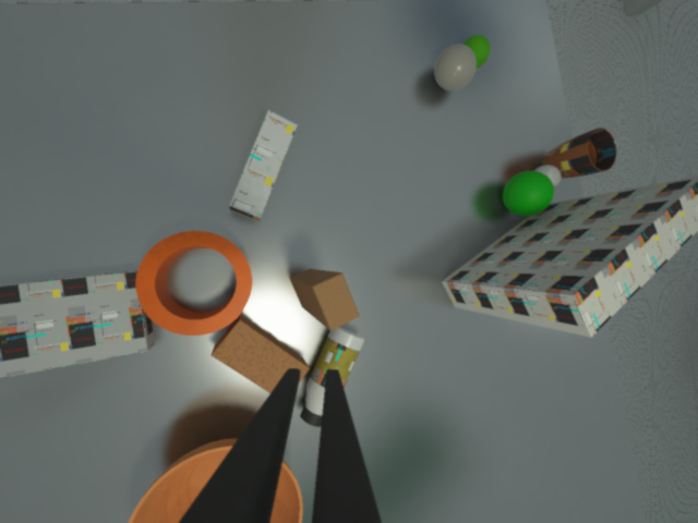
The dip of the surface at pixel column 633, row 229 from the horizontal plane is 90°.
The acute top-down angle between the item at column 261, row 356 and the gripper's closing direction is 37°.
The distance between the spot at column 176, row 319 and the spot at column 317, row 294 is 0.159 m.
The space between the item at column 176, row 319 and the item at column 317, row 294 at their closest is 0.046 m.
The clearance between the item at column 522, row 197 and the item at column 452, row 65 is 0.155 m.
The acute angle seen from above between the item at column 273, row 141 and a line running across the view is 69°.
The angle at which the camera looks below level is 71°.
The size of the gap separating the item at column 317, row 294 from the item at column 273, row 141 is 0.078 m.
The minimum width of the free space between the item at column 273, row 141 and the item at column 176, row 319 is 0.034 m.
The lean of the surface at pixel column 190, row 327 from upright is 90°.
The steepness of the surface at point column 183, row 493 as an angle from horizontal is 47°.
